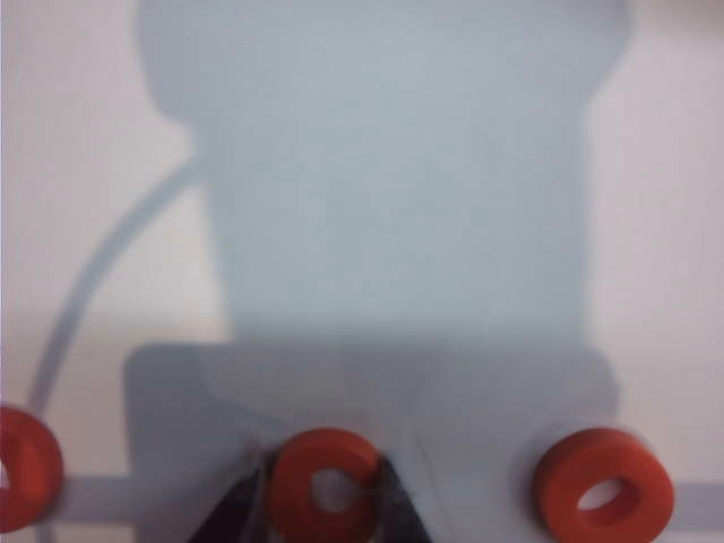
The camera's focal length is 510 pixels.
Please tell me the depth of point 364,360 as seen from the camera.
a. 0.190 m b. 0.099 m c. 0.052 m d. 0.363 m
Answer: b
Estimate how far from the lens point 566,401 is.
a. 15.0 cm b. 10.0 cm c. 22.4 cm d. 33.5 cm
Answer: b
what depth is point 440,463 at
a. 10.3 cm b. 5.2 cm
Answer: a
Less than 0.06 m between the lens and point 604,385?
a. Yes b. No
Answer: b
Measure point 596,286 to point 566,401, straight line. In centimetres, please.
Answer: 2.3 cm
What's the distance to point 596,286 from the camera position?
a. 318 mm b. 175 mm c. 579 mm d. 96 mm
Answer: d
